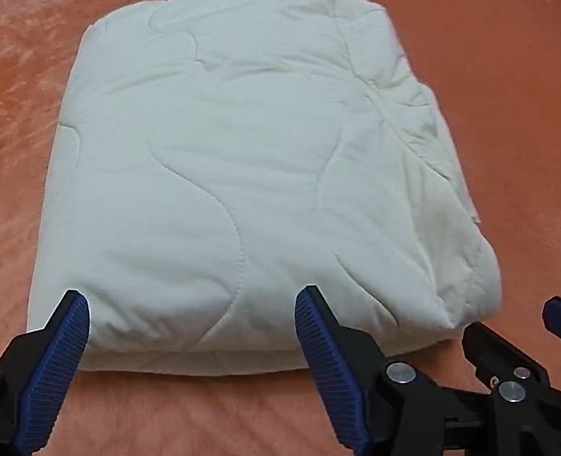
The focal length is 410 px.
Is the camera more than 100 mm away from the surface at (311,448)? Yes or no?
yes
depth from camera for the surface at (509,248)
312 mm
How far is the surface at (224,181) from the surface at (311,448)?
159 mm
How far away from the viewer does the surface at (434,223) sit?
189 mm
How far into the scene is the surface at (288,348), counting from the camera?
191 mm
What is the distance between the camera and the surface at (224,181)?
178 mm
